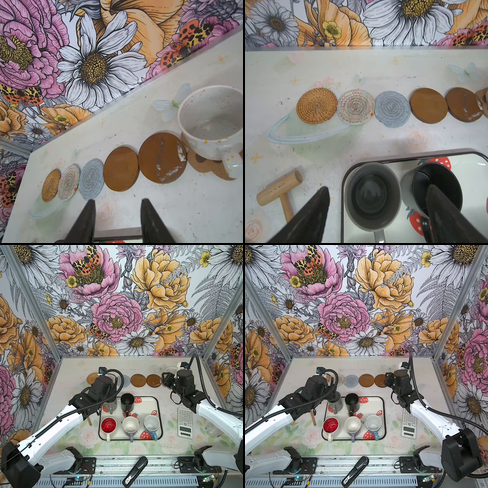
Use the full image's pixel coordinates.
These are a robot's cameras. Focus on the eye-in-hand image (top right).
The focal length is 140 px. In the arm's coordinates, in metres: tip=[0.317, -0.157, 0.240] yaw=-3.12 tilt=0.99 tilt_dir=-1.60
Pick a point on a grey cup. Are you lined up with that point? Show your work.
Grey cup: at (372, 195)
Going straight down, the gripper lands at: (370, 199)
Gap right in the picture ≈ 0.004 m
Gap up in the picture ≈ 0.006 m
Picture right, in the arm's axes = (cos(yaw), sin(yaw)) = (cos(-3.12), sin(-3.12)) = (-1.000, -0.022)
Picture up, in the arm's axes = (-sin(yaw), cos(yaw)) = (0.022, -1.000)
Move = gap right × picture right + gap up × picture up = 0.004 × (-1.000, -0.022) + 0.006 × (0.022, -1.000) = (-0.004, -0.006) m
Goal = tip + move = (0.317, -0.157) + (-0.004, -0.006) = (0.313, -0.163) m
Distance to move = √((-0.004)² + (-0.006)²) = 0.007 m
Lined up (within 0.02 m)? 0.007 < 0.02, so yes
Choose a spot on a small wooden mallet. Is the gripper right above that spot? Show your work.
Small wooden mallet: at (280, 189)
Going straight down, the gripper lands at: (370, 199)
Gap right in the picture ≈ -0.176 m
Gap up in the picture ≈ 0.016 m
Picture right, in the arm's axes = (cos(yaw), sin(yaw)) = (cos(-3.12), sin(-3.12)) = (-1.000, -0.022)
Picture up, in the arm's axes = (-sin(yaw), cos(yaw)) = (0.022, -1.000)
Move = gap right × picture right + gap up × picture up = -0.176 × (-1.000, -0.022) + 0.016 × (0.022, -1.000) = (0.176, -0.012) m
Goal = tip + move = (0.317, -0.157) + (0.176, -0.012) = (0.493, -0.169) m
Distance to move = √(0.176² + (-0.012)²) = 0.176 m
Lined up (within 0.02 m)? 0.176 ≥ 0.02, so no
